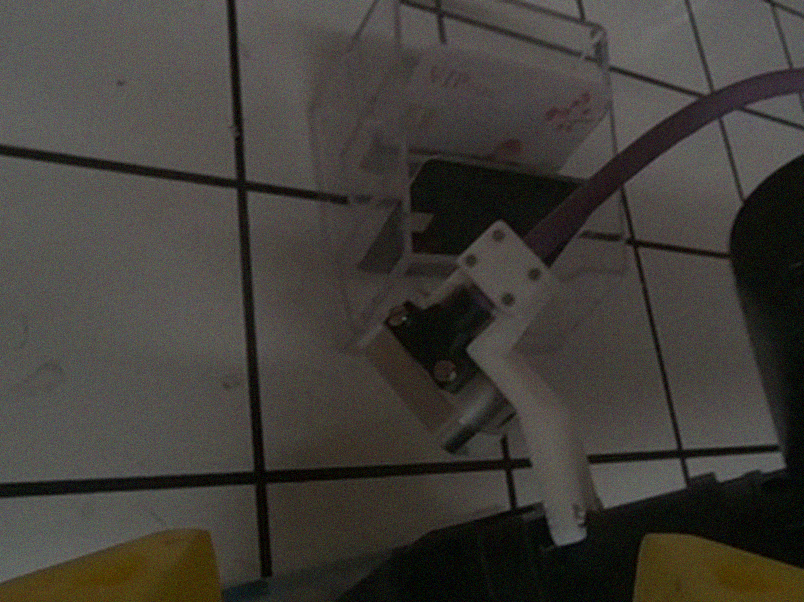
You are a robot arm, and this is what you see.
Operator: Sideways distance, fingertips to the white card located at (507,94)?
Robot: Right 30 mm
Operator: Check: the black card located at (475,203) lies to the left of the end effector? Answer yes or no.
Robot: No
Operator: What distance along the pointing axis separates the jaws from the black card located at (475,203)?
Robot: 209 mm
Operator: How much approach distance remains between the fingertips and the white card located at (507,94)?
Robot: 231 mm
